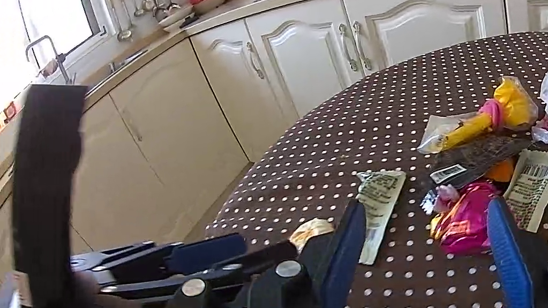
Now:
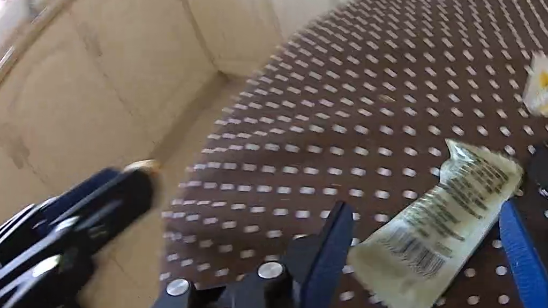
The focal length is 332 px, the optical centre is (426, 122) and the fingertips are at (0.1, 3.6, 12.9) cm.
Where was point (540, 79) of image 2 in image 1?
[428, 130]
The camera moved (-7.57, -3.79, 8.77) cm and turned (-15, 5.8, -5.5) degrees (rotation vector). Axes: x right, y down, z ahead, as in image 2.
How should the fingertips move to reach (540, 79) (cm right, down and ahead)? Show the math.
Same point in image 1: (428, 130)
Lens distortion: small
Corrected for the turn = (428, 130) rotated by (15, -5.8, 5.5) degrees = (397, 40)
Parallax in x = 397 − 540 = -143 px
Pixels from centre = 397 − 426 = -29 px
Depth = (focal length × move right − pixels from centre × move ahead) / parallax = (332 × (-7.57) − (-29) × 8.77) / (-143) = (-2513.24 − (-254.33)) / (-143) = -2258.91 / (-143) = 15.8 cm
Right of the camera ≈ 5.7 cm
Down from the camera ≈ -2.2 cm
From the fingertips = (right, down, depth) − fingertips = (5.7, -2.2, 15.8) − (0.1, 3.6, 12.9) = (5.6, -5.8, 2.9) cm
If I closed now, would that point be between the fingertips? no
